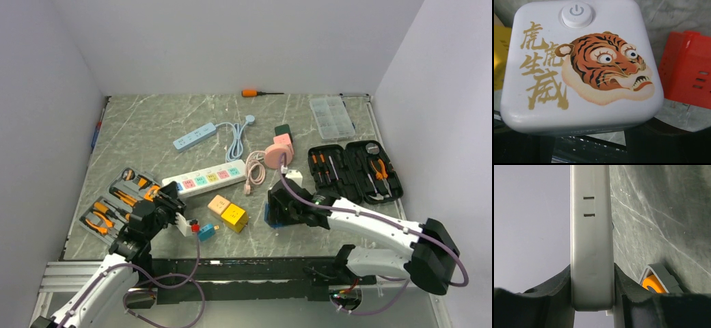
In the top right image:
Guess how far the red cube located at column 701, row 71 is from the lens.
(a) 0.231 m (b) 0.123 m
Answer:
(b) 0.123 m
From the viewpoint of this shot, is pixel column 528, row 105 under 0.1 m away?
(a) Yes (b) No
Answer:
(a) Yes
